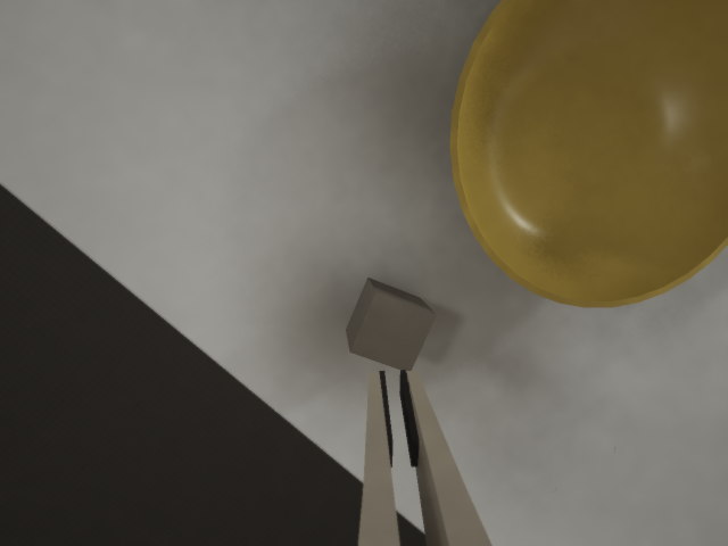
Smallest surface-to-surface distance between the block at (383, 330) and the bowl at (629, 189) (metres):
0.03
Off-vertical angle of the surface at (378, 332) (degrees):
90
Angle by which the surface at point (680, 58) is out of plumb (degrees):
50
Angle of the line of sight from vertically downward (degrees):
13
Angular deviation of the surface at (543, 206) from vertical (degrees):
90
